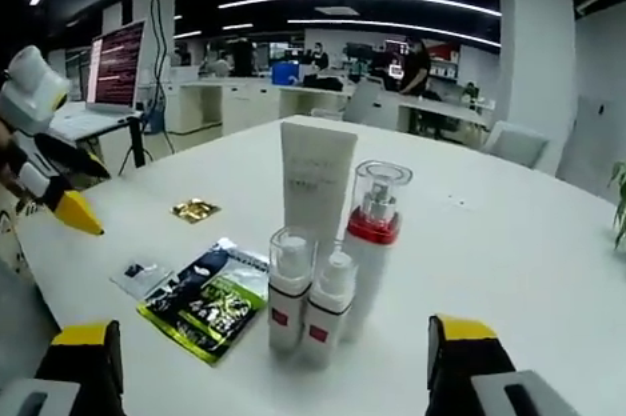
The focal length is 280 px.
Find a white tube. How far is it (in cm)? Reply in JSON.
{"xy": [318, 154], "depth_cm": 20.6}
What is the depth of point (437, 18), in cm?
407.0
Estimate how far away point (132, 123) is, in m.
0.625
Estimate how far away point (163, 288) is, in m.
0.300
